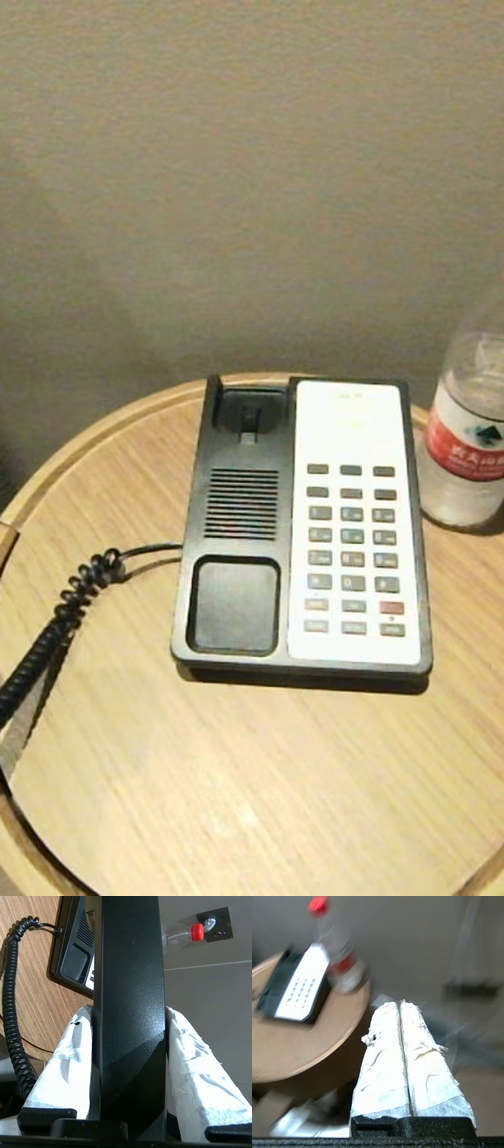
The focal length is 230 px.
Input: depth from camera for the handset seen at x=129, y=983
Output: 10.1 cm
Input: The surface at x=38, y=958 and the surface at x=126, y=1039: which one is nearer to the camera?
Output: the surface at x=126, y=1039
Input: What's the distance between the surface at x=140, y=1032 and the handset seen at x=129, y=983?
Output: 2.2 cm
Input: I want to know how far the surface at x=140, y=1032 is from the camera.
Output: 9.8 cm
